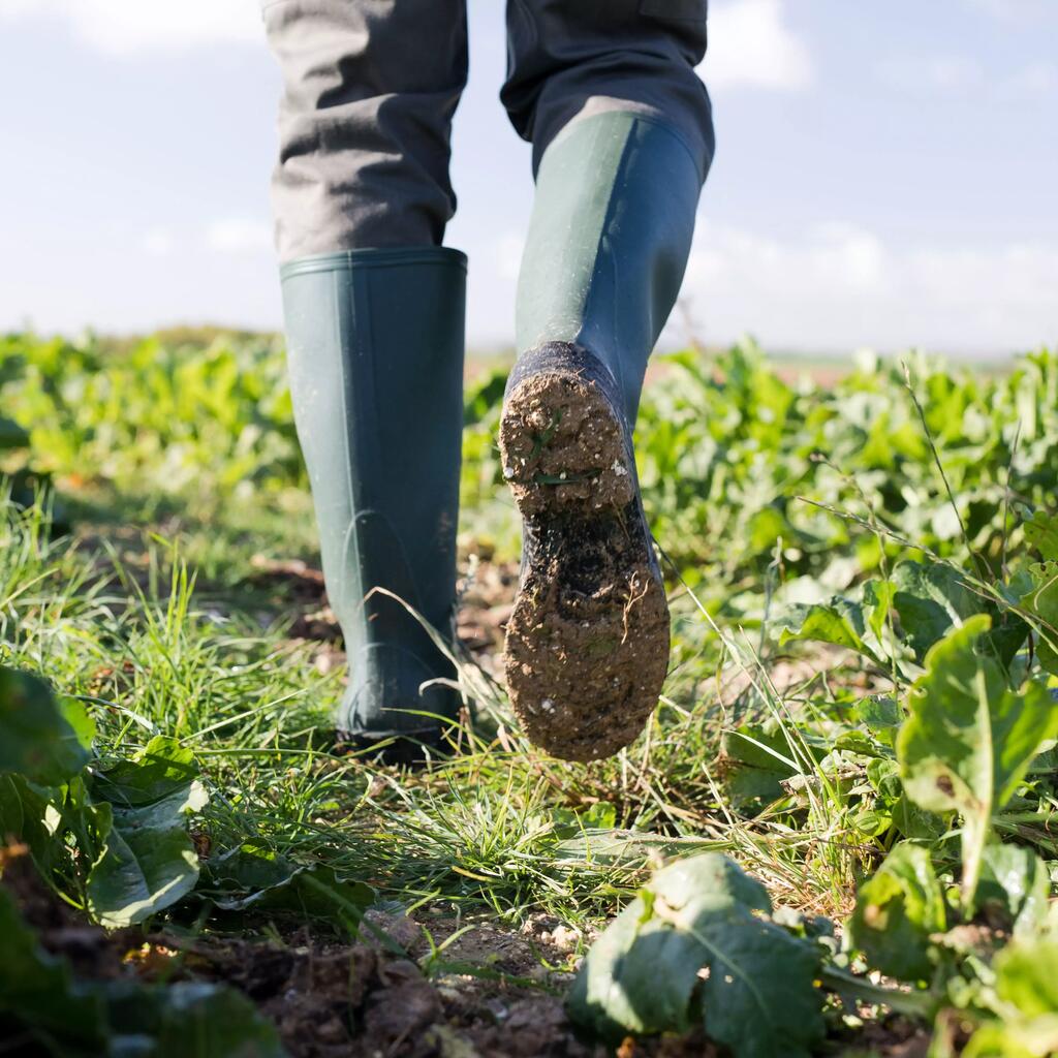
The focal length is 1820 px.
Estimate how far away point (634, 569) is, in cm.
121.6
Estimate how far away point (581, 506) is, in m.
1.208
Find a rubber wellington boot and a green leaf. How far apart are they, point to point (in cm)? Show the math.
Rubber wellington boot: at (589, 429), depth ≈ 118.0 cm
Green leaf: at (144, 834), depth ≈ 112.3 cm
Offset across the image ≈ 37.4 cm
Depth offset = 118.0 − 112.3 = 5.7 cm
Straight-line distance = √(offset across the image² + depth offset²) = √(37.4² + 5.7²) = 37.8 cm
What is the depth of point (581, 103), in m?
1.399
